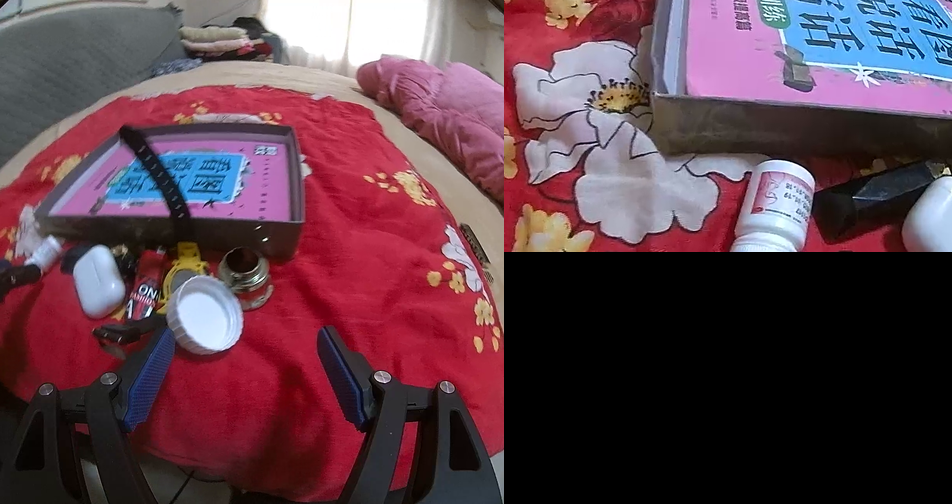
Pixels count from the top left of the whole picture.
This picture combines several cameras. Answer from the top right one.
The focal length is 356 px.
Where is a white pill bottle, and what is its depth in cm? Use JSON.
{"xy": [772, 232], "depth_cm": 12.5}
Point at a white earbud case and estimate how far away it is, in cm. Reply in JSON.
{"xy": [951, 248], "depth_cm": 13.1}
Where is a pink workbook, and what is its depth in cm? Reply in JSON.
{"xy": [729, 31], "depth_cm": 20.3}
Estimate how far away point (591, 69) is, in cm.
17.3
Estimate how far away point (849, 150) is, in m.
0.165
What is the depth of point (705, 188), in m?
0.140
